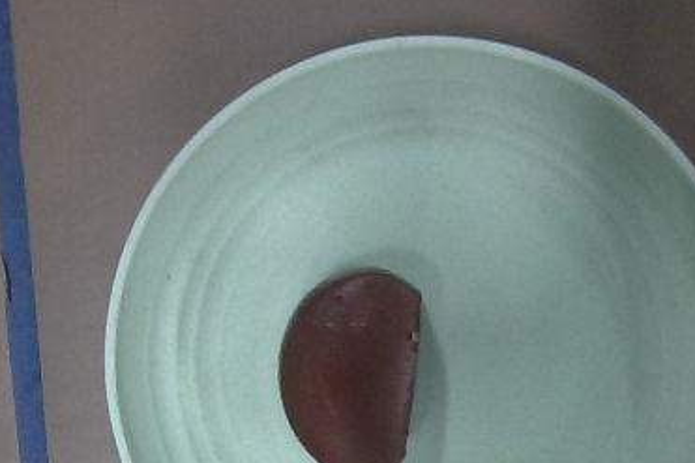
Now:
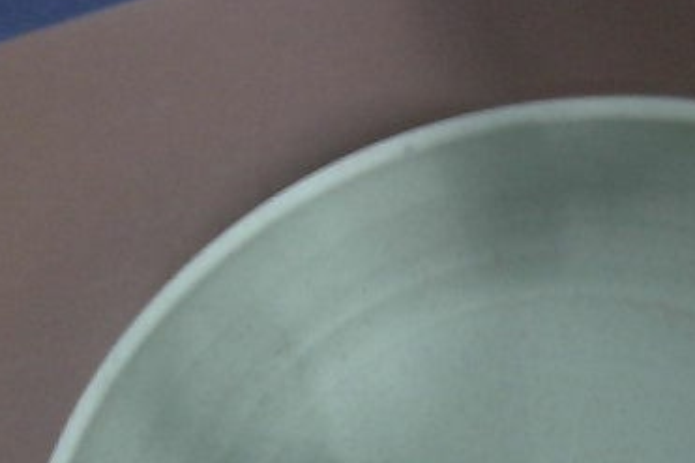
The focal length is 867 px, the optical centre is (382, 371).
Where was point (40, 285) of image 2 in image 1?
[171, 80]
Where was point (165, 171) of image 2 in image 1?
[261, 32]
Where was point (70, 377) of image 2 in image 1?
[175, 138]
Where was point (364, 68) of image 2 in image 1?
[388, 2]
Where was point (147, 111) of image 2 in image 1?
out of view
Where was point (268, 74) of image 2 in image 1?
out of view
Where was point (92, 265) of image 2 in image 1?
[205, 75]
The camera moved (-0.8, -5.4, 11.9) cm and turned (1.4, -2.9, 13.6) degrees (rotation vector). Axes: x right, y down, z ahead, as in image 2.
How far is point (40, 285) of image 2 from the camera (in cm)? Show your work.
Match in image 1: (171, 80)
Lens distortion: small
Corrected for the turn = (171, 80) rotated by (-1.4, 2.9, -13.6) degrees = (159, 158)
Shift in y = 158 - 285 = -127 px
Pixels from centre = 158 - 371 = -213 px
Depth = (focal length * move down - pixels from centre * move ahead) / shift = (867 * (-5.4) - (-213) * 11.9) / (-127) = (-4681.8 - (-2534.7)) / (-127) = -2147.1 / (-127) = 16.9 cm
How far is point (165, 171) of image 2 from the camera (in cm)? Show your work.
Match in image 1: (261, 32)
Lens distortion: small
Corrected for the turn = (261, 32) rotated by (-1.4, 2.9, -13.6) degrees = (234, 91)
Shift in y = 91 - 171 = -80 px
Pixels from centre = 91 - 371 = -280 px
Depth = (focal length * move down - pixels from centre * move ahead) / shift = (867 * (-5.4) - (-280) * 11.9) / (-80) = (-4681.8 - (-3332)) / (-80) = -1349.8 / (-80) = 16.9 cm
